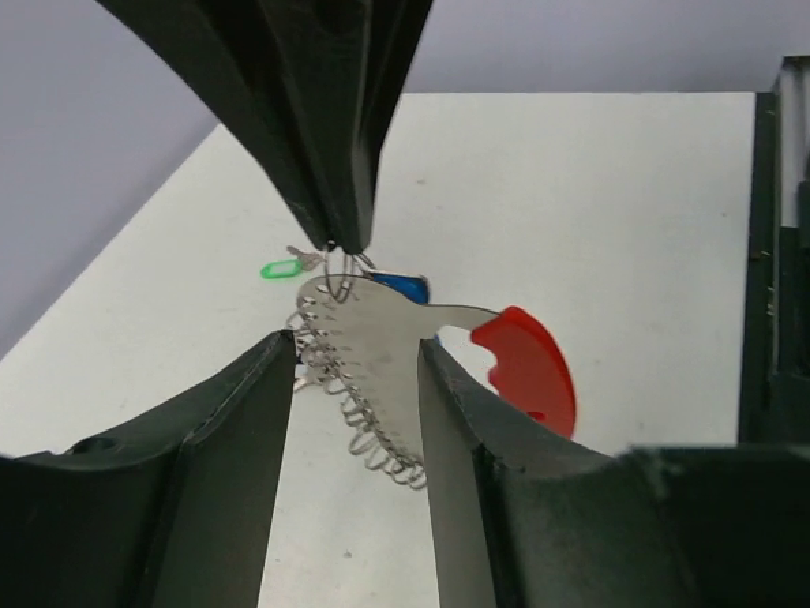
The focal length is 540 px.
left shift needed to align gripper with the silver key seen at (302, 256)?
yes
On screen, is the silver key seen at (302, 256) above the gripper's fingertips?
yes
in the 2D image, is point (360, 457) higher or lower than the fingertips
lower
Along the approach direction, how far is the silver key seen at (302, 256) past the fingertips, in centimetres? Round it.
31
